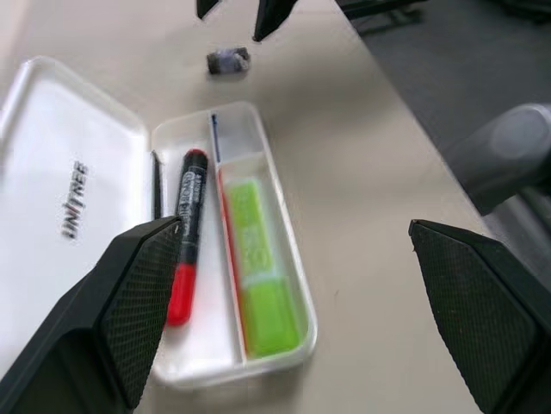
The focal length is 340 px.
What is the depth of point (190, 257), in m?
0.203
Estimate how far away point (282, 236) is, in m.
0.216
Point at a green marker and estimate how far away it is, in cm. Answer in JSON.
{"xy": [270, 329], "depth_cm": 18.1}
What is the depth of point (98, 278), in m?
0.065
